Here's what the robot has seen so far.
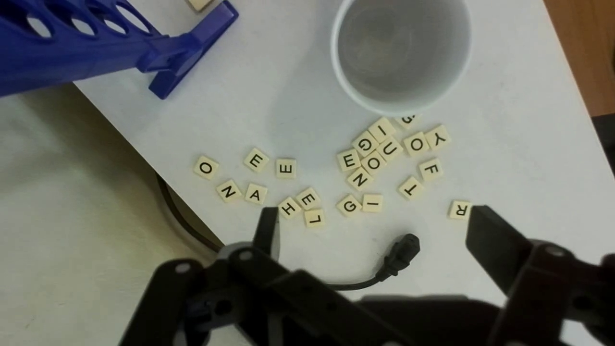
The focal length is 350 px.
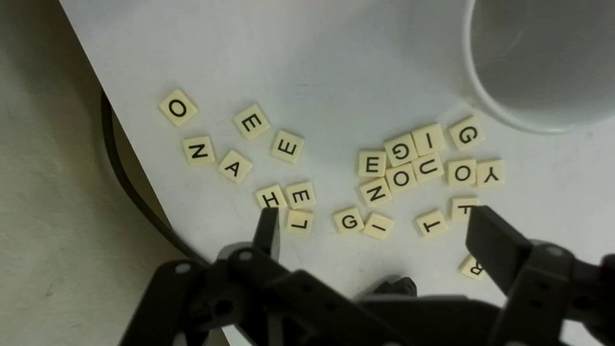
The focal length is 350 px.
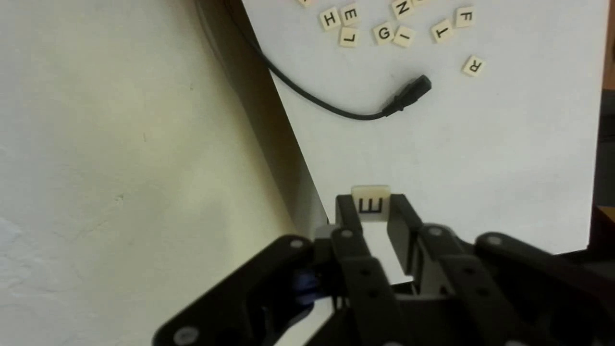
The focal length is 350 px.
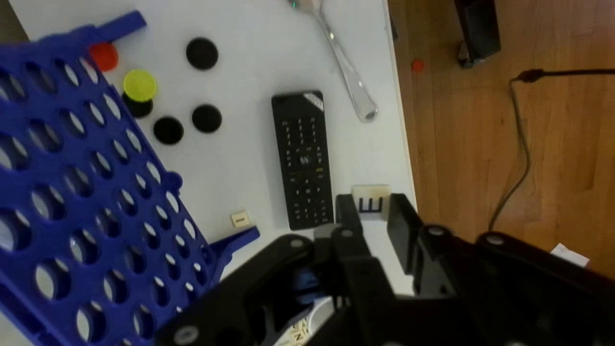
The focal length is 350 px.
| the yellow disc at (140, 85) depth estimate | 37.2 centimeters. |
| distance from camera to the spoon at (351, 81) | 37.9 centimeters. |
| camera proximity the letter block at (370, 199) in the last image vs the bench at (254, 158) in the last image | The letter block. |
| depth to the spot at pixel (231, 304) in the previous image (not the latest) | 9.1 centimeters. |
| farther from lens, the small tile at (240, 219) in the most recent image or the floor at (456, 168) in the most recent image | The floor. |
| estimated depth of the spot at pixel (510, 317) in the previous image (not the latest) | 7.7 centimeters. |
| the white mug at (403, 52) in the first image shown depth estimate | 28.4 centimeters. |
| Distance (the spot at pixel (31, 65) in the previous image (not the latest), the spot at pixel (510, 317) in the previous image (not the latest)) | 26.8 centimeters. |
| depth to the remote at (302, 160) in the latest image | 39.0 centimeters. |
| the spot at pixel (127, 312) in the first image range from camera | 32.1 centimeters. |
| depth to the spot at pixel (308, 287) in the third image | 12.0 centimeters. |
